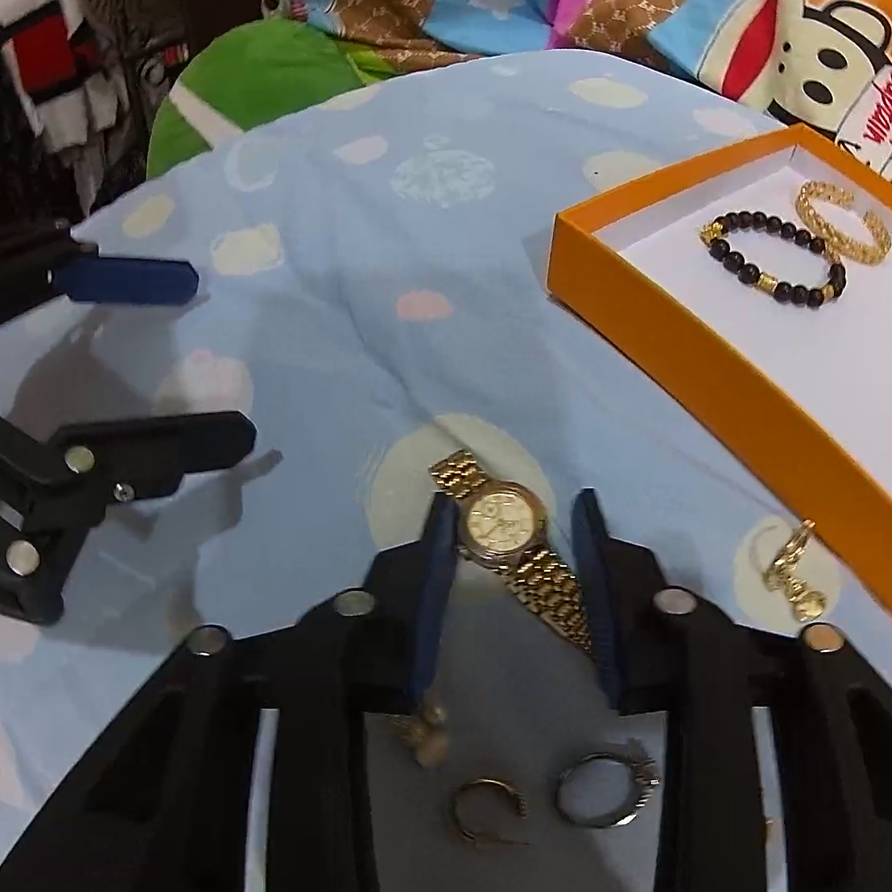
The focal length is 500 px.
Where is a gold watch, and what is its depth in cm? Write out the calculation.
Location: (502, 515)
Edge pixels: (498, 574), (546, 516)
Span in pixels = sqrt((546 - 498)^2 + (574 - 516)^2) = 75 px
Actual span: about 1.9 cm
Depth = focal length * actual span / span in pixels = 500 * 1.9 / 75 = 12.7 cm
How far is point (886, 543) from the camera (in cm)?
10.0
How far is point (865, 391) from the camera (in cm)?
15.3
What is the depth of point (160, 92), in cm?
46.1
